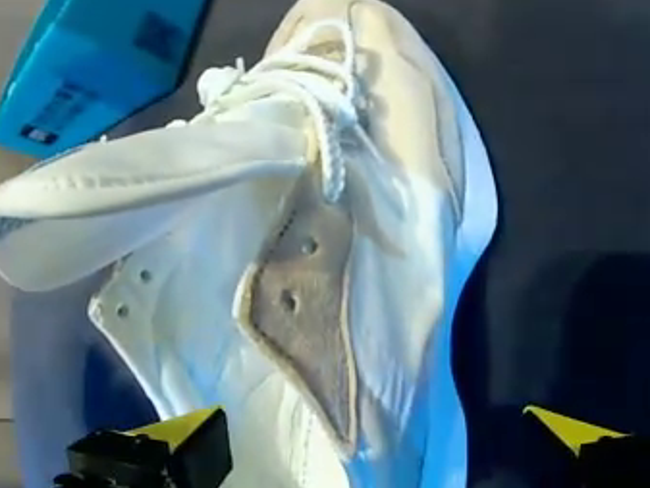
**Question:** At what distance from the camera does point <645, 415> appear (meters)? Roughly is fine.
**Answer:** 0.11 m.

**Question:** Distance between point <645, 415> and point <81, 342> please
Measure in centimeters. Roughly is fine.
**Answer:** 48 cm.

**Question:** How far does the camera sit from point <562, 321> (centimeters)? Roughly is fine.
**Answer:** 14 cm.

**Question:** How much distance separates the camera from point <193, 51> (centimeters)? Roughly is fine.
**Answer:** 35 cm.

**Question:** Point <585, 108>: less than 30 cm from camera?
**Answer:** Yes.

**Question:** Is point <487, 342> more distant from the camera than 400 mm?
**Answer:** No.

